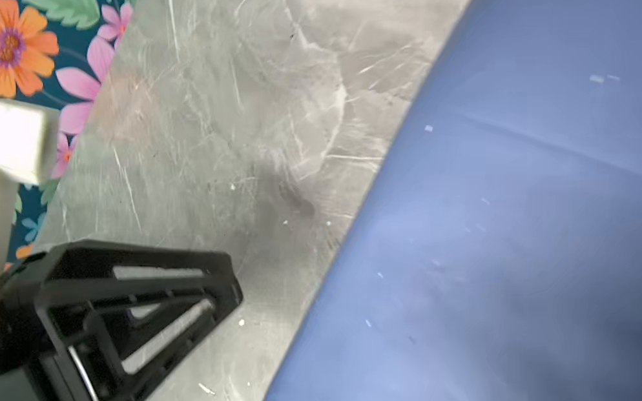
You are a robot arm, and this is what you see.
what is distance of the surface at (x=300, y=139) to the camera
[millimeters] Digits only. 335
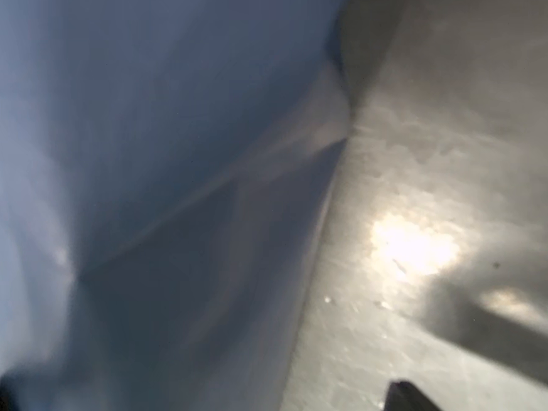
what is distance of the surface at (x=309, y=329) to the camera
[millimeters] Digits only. 137
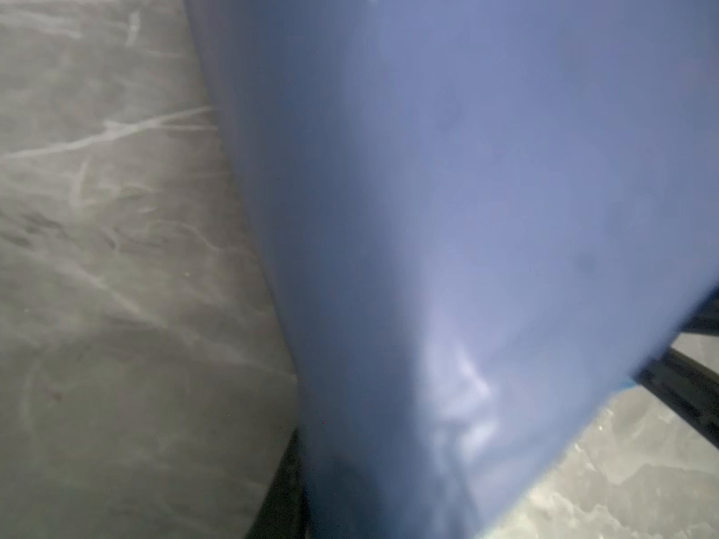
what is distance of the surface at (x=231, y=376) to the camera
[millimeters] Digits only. 89
